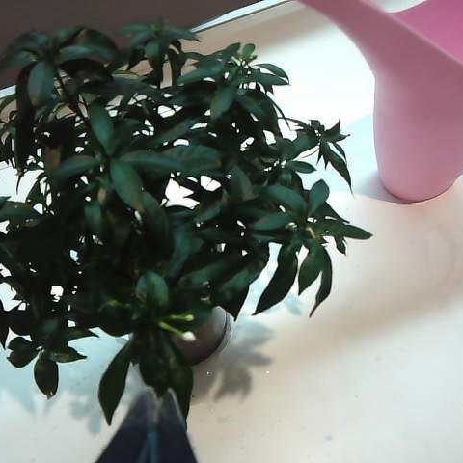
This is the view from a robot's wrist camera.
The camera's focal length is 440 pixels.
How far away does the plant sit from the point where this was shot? 6.7 inches
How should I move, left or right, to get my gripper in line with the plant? Left
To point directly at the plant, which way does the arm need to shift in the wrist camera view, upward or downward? Up
